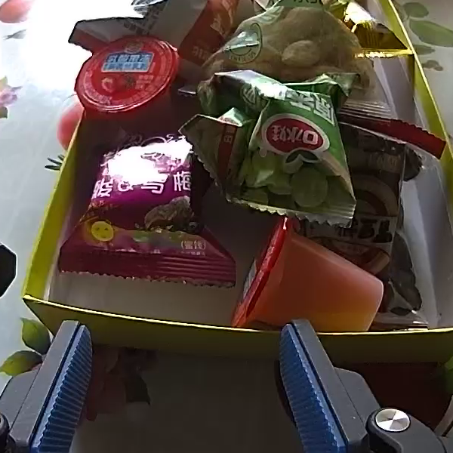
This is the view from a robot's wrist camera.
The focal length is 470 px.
**From the viewpoint of the camera, is the green snack packet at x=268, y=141 to the right or left of the matt cardboard tray at x=445, y=257?
[a] left [b] right**
a

**Is the green snack packet narrow enough for a 10 cm grip?
[a] No [b] Yes**
b

**The matt cardboard tray at x=445, y=257 is the goal: which vertical direction on screen gets the green snack packet there?
[a] down [b] up**
a

